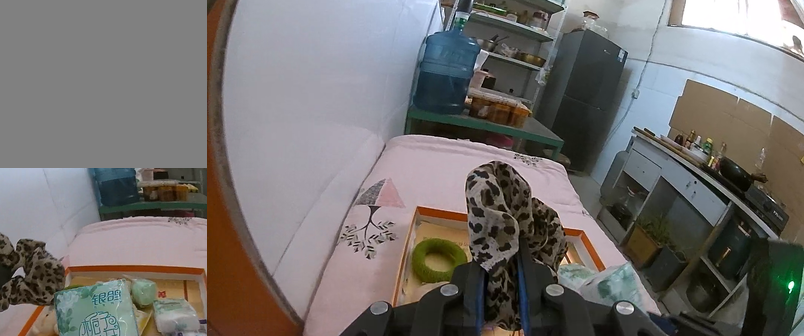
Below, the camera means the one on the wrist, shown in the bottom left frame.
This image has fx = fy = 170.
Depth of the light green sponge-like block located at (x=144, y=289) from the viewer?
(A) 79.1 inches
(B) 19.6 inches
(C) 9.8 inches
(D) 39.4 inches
C
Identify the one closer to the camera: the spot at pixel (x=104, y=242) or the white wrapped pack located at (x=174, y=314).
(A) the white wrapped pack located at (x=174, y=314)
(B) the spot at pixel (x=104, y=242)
A
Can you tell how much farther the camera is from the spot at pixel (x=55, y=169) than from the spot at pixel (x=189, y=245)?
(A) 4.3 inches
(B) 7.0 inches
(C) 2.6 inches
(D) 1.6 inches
B
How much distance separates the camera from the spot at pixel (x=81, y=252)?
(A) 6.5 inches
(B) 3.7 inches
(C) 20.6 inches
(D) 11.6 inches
C
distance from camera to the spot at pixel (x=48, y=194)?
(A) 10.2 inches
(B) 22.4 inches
B
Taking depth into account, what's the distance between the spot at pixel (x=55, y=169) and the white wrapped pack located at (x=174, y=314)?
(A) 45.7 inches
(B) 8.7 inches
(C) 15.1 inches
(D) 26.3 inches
D
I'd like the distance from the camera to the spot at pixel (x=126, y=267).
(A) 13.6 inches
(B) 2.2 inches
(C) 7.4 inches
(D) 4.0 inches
A
